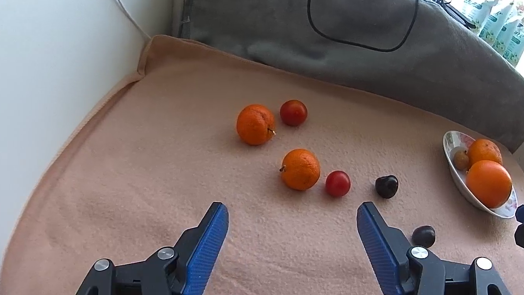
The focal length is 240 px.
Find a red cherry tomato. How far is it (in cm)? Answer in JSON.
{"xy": [293, 112], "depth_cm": 26.5}
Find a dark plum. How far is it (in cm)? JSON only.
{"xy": [387, 186], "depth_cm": 22.2}
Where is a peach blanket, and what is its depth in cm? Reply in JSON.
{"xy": [104, 189], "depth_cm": 14.9}
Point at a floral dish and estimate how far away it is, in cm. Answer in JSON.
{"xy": [450, 143], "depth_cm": 31.4}
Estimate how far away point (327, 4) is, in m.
0.275
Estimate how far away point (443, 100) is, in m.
0.358
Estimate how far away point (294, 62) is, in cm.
33.5
